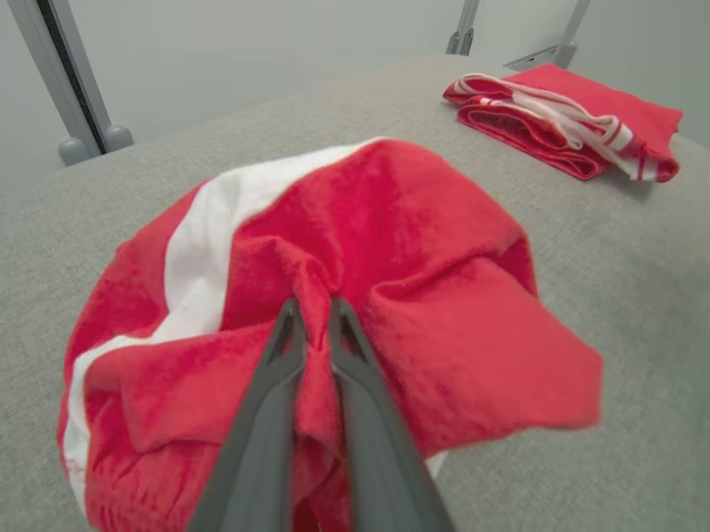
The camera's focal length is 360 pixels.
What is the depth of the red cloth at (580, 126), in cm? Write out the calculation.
True span ≈ 19.4 cm
Opposite edges: (454, 82), (676, 161)
Span in pixels = √((676 - 454)² + (161 - 82)²) = 236 px
Depth = focal length · true span / span in pixels = 360 · 19.4 / 236 = 29.6 cm
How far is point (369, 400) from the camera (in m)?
0.070
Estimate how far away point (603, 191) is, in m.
0.283
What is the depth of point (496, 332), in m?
0.085
